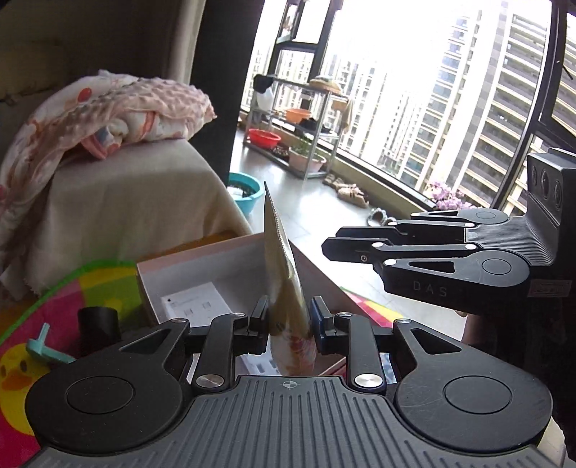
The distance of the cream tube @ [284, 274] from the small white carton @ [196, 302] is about 211 mm.
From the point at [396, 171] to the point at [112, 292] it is 2344 mm.
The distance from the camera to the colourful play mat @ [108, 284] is 295 mm.
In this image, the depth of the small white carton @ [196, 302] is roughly 286 mm.
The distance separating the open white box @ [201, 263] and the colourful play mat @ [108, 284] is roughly 139 mm.
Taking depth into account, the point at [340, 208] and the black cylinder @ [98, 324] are 1830 mm apart.
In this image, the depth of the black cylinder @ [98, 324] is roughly 208 mm.
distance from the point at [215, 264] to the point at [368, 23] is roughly 2614 mm
